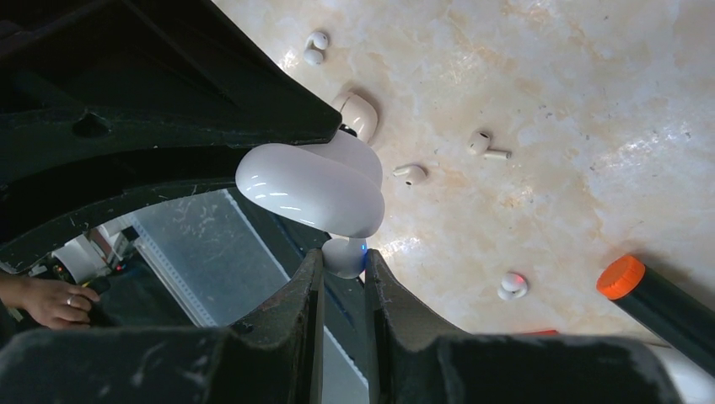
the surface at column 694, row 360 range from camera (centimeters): 23.7
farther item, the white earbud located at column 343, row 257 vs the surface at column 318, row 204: white earbud located at column 343, row 257
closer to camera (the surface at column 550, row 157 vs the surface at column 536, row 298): surface at column 550, row 157
